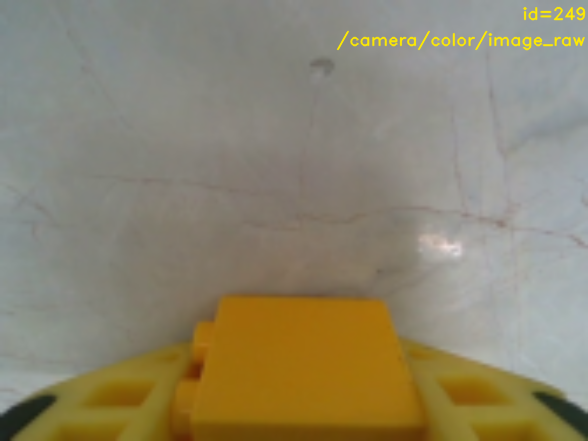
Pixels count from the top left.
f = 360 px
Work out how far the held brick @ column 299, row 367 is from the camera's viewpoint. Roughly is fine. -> Approximately 7 cm.
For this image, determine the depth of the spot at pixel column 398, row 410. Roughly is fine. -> Approximately 6 cm.
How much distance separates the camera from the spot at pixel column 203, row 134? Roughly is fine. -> Approximately 7 cm.
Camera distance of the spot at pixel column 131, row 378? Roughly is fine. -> Approximately 7 cm.
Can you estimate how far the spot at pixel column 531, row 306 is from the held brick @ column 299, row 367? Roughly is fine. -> Approximately 7 cm.
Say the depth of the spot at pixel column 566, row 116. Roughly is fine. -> Approximately 7 cm.
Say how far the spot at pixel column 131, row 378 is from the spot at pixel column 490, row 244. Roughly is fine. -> Approximately 8 cm.
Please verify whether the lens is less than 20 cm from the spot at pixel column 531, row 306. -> Yes.
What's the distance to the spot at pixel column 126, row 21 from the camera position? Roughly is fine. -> Approximately 6 cm.
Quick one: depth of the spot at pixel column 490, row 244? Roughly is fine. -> Approximately 8 cm.
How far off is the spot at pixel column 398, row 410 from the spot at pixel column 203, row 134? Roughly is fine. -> Approximately 6 cm.
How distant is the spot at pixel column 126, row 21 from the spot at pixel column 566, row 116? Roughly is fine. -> Approximately 9 cm.
